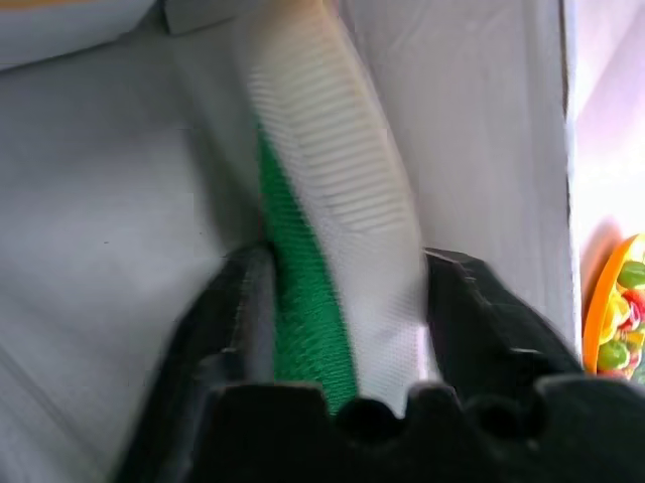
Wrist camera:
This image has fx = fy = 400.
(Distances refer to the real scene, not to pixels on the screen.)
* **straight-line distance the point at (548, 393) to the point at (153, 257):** 8 cm
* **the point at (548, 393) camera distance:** 6 cm
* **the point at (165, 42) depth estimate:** 9 cm
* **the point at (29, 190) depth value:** 8 cm
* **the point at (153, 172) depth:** 9 cm
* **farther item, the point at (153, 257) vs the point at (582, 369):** The point at (153, 257)
